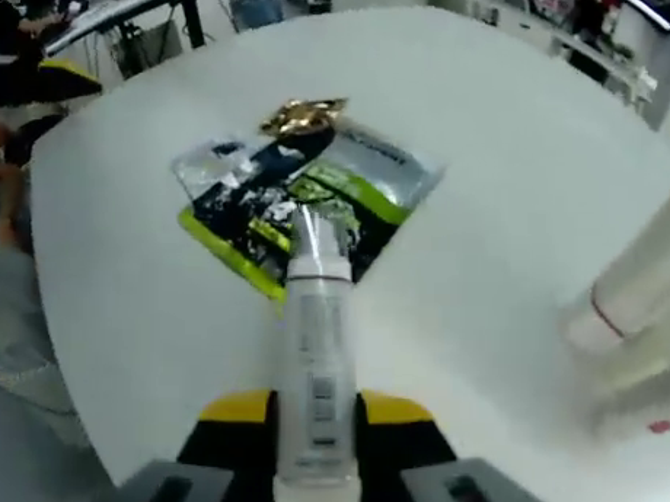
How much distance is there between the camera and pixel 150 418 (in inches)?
4.29

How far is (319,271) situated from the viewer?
4.83 inches

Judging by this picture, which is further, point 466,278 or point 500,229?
point 500,229

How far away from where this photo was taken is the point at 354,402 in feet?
0.324

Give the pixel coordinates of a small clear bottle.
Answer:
(318, 336)

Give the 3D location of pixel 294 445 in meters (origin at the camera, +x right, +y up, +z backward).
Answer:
(-0.013, -0.065, -0.086)

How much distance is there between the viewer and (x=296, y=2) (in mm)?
2426

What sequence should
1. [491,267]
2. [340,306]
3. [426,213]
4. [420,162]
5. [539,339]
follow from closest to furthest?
[340,306] → [539,339] → [491,267] → [426,213] → [420,162]

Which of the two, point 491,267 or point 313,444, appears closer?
point 313,444

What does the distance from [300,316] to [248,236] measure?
7.5cm

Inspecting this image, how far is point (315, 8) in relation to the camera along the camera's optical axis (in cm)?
244.5

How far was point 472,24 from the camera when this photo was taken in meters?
0.631

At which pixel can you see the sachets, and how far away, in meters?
(293, 186), 0.190 meters

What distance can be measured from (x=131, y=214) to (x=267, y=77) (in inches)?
8.62

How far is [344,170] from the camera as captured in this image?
20.0 cm

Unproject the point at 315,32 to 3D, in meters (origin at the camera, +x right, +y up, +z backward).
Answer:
(-0.028, 0.372, -0.421)

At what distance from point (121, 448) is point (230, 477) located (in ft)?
0.325

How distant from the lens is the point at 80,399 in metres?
0.106

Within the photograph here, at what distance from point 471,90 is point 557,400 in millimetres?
335
